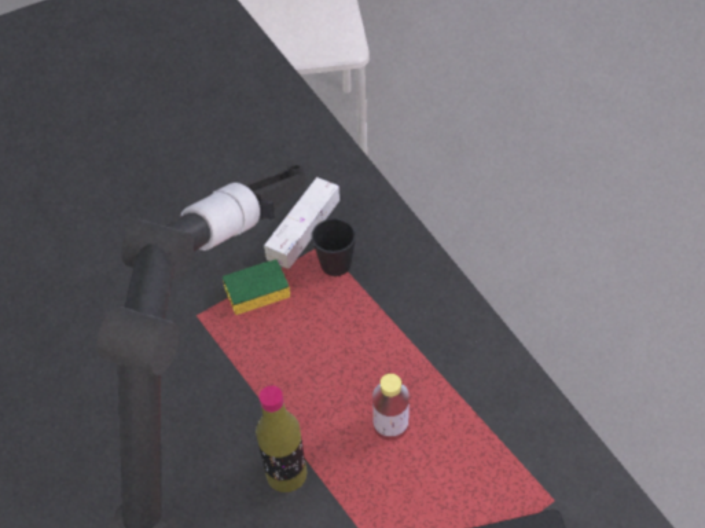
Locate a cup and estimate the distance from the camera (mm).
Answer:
(334,241), 1645 mm

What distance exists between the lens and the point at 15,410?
149.9 centimetres

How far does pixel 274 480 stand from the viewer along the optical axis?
54.04 inches

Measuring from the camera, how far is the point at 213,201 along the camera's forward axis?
1.205m

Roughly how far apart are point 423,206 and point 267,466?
1.695 m

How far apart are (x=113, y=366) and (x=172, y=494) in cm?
25.2

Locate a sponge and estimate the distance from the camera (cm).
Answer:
[256, 286], 158.8 cm

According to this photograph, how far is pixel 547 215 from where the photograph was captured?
114.42 inches

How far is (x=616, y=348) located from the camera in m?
2.603

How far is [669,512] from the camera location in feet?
7.566

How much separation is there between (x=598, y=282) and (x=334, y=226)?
4.440ft

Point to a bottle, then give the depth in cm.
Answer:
[281,443], 128.3 cm

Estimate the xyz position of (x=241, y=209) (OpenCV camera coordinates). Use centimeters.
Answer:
(-14.2, -6.9, 122.7)

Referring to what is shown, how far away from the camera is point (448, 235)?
2869mm

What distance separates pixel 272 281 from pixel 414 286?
0.785 feet

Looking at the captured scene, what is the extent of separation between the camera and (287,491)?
139.5 centimetres

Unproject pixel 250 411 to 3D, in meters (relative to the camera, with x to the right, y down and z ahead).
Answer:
(-0.157, 0.229, 1.482)
